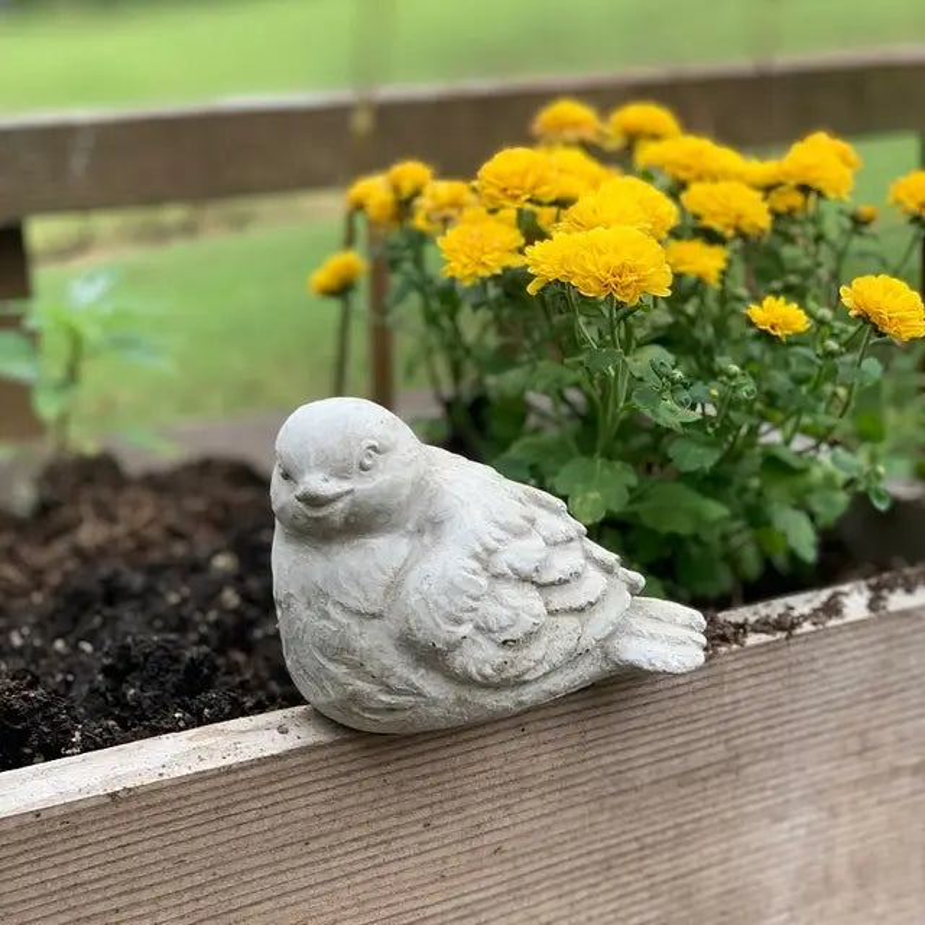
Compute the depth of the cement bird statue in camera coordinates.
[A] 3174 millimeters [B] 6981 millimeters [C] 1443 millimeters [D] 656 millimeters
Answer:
[D]
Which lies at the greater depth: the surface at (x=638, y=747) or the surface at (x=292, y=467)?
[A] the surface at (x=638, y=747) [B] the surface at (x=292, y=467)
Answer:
[A]
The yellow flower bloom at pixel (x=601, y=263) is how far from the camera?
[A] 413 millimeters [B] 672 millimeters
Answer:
[B]
